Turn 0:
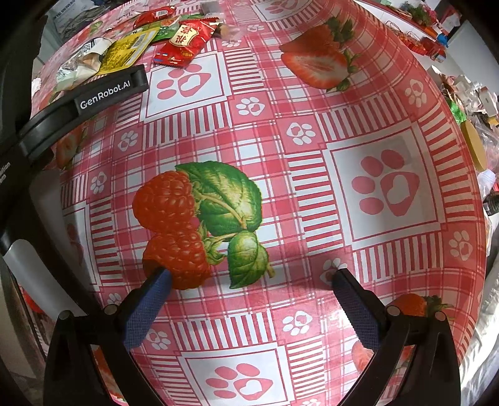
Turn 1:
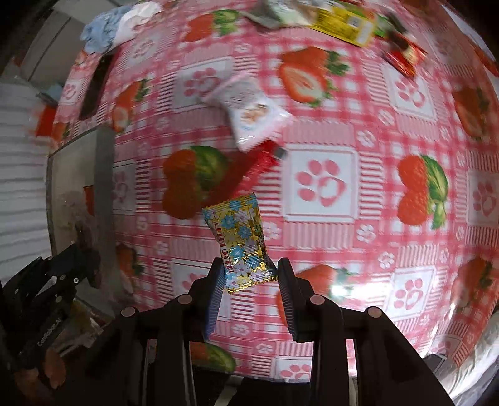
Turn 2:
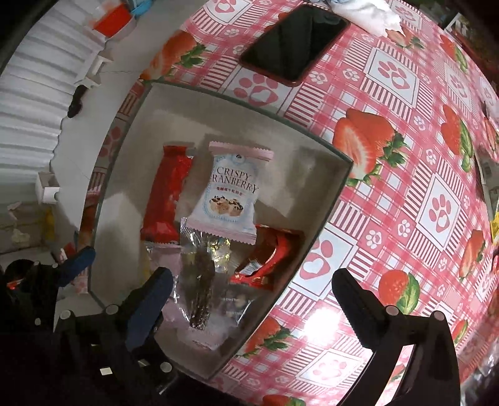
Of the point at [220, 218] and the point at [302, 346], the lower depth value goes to the point at [220, 218].
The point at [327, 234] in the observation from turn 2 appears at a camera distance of 291 mm.
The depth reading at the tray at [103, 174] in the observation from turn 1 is 251 mm.
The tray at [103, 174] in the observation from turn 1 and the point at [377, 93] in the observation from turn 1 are 437 mm apart.
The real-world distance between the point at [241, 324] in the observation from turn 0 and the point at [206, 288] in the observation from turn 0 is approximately 36 mm.
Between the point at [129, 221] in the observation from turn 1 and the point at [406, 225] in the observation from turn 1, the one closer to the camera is the point at [406, 225] in the observation from turn 1.
